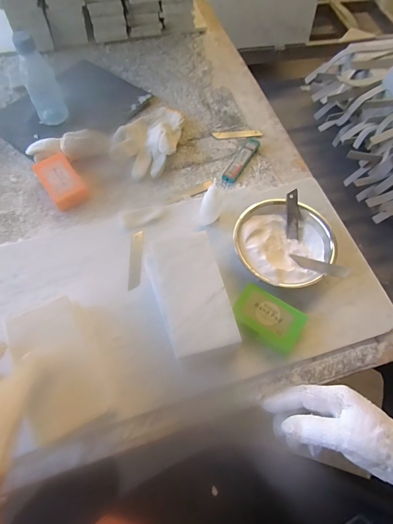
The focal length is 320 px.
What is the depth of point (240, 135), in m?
0.647
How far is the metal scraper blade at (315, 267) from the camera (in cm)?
47.5
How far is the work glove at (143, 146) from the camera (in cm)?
60.9
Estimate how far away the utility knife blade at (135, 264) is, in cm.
49.5
